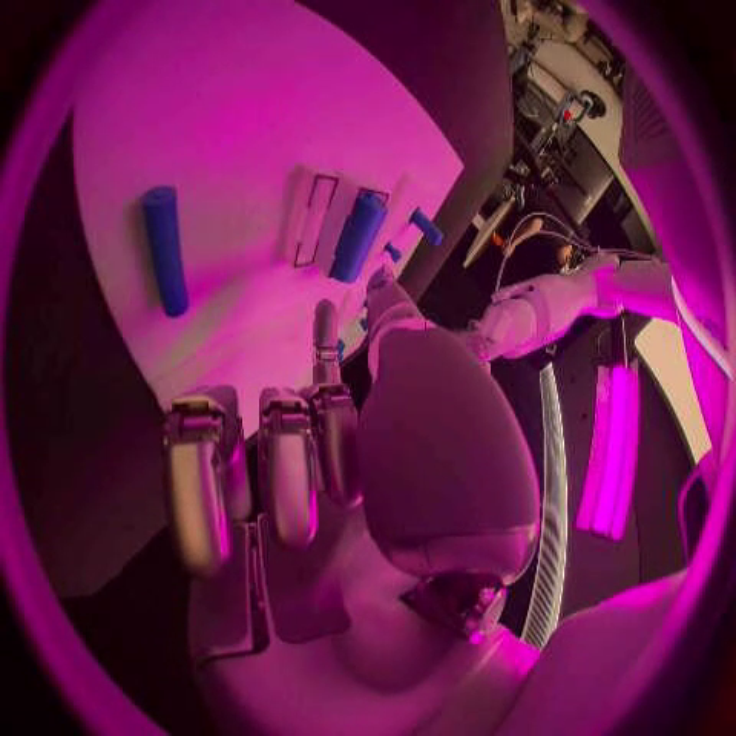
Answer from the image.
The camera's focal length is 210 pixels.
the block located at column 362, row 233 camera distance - 6 in
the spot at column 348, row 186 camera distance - 5 in
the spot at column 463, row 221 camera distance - 19 in
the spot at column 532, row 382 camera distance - 84 in
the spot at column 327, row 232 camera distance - 5 in
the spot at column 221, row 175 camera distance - 3 in
